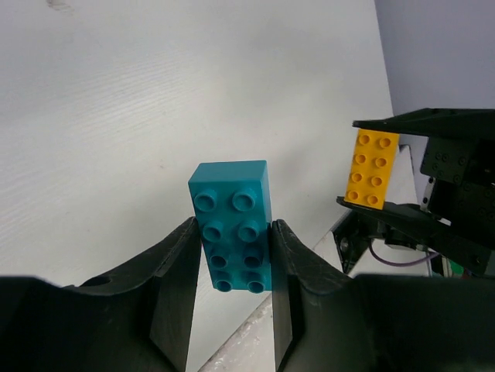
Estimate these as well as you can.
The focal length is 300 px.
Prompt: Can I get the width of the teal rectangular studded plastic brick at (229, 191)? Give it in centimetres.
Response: approx. 3.0 centimetres

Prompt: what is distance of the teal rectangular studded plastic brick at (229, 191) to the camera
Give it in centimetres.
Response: approx. 12.5 centimetres

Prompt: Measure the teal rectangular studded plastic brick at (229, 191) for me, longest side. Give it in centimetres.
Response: approx. 6.3 centimetres

